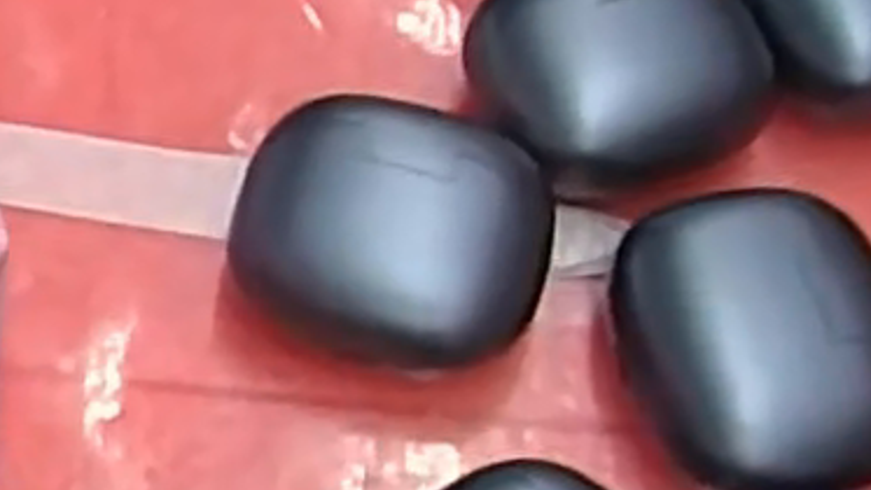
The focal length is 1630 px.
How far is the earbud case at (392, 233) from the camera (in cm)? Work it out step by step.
Opposite edges: (228, 230), (555, 230)
True span ≈ 6.1 cm
Span in pixels = 555 − 228 = 327 px
Depth = focal length × true span ÷ span in pixels = 1630 × 6.1 ÷ 327 = 30.4 cm
